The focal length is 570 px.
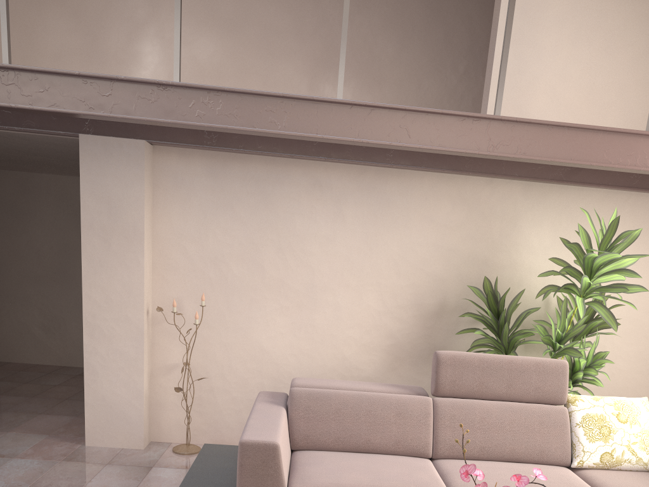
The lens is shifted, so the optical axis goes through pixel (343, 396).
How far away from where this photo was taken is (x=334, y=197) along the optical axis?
3.88 metres

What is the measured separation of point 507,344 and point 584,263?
0.67 meters

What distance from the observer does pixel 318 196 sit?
152 inches

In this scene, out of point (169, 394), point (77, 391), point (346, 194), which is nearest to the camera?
point (346, 194)

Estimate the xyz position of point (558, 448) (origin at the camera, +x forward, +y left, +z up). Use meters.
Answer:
(3.20, -1.19, -0.29)

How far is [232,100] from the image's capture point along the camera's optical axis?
3.06 metres

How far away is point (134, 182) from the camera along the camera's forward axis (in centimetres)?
362

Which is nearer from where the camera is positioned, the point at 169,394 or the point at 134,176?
the point at 134,176

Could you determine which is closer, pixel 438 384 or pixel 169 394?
pixel 438 384

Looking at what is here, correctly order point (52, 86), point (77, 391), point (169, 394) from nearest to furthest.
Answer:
1. point (52, 86)
2. point (169, 394)
3. point (77, 391)

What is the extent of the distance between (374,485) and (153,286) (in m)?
2.25

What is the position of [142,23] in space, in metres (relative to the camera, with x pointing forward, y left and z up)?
(5.18, 1.82, 3.37)

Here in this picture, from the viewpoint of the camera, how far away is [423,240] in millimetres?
3970

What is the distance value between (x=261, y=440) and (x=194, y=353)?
1.74m

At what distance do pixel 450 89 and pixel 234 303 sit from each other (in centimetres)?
320

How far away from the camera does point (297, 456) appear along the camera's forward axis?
9.88 feet

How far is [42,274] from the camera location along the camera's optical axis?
6.20 metres

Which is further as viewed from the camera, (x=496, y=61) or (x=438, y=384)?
(x=496, y=61)

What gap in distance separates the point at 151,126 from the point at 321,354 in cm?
185

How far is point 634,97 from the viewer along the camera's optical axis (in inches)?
154

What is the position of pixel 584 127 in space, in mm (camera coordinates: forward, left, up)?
(3155, -1319, 1482)

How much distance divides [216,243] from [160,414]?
4.22ft

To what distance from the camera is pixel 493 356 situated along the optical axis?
328cm
